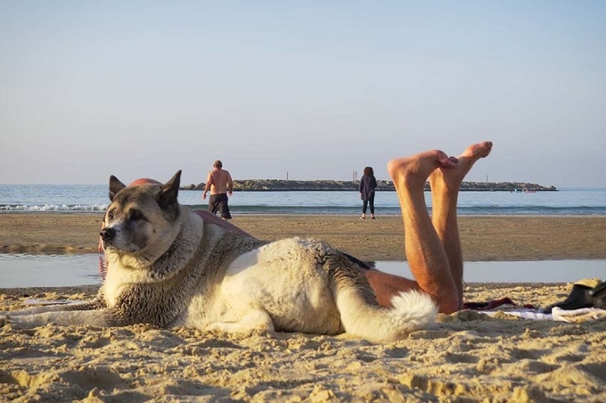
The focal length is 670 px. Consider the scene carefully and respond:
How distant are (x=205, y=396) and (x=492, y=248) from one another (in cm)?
1455

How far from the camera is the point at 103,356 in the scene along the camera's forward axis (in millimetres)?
4742

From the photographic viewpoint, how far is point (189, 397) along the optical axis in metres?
3.74

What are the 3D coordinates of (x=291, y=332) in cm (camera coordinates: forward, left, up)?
(566, 9, -110)

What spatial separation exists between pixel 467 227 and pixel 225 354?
67.2ft

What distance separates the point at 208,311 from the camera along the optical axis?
19.4ft

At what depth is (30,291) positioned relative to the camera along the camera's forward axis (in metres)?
9.28

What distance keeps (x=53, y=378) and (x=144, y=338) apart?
1384 mm

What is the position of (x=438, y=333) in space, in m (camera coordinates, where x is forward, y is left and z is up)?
(5.37, -1.08, -1.06)

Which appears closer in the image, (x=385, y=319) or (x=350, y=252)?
(x=385, y=319)

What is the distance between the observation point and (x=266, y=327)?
553 centimetres

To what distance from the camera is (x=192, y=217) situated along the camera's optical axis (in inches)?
251

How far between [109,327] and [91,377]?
181cm

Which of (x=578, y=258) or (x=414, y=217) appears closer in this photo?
(x=414, y=217)

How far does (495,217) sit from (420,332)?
28045mm

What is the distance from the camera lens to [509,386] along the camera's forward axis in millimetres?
3853

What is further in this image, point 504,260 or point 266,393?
point 504,260

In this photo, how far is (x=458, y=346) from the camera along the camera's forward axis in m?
5.00

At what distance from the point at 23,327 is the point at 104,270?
17.3ft

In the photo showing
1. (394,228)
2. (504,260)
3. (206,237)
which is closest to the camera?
(206,237)

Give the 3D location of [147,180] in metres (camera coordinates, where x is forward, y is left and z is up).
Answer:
(6.89, 1.58, 0.21)

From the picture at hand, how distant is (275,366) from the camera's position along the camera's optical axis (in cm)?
447

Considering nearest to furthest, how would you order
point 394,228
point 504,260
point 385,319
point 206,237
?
1. point 385,319
2. point 206,237
3. point 504,260
4. point 394,228
